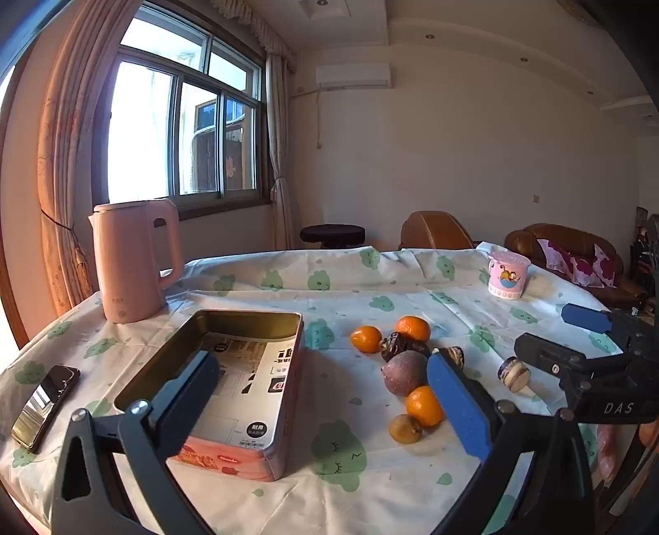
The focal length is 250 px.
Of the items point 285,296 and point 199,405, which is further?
point 285,296

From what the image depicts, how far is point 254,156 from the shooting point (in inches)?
84.25

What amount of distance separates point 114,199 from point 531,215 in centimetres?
360.8

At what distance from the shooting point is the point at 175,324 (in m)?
0.360

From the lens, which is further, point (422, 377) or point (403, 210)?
point (403, 210)

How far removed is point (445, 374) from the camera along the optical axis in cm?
8.8

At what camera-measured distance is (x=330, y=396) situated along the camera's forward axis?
0.774 ft

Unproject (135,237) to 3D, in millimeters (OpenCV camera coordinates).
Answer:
(-327, -78, 348)

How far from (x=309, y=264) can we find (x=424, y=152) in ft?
7.778

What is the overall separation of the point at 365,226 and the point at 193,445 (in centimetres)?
263.5

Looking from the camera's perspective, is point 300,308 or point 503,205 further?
point 503,205

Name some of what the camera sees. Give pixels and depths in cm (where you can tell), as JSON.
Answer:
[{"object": "phone", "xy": [45, 405]}, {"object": "purple passion fruit", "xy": [404, 373], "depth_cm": 21.5}, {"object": "open pink tin box", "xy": [231, 387], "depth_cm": 24.3}, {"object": "pink kettle", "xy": [136, 264], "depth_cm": 35.8}, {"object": "pink cartoon cup", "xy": [508, 275], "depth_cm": 41.7}]

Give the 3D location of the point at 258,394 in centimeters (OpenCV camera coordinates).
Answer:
(-6.6, 11.6, 23.7)

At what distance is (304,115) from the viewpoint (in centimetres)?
233.0

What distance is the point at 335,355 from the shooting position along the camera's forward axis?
30.0 centimetres

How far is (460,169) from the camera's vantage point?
2.145m

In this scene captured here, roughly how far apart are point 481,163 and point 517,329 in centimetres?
256.6

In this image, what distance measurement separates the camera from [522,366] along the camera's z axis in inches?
7.95
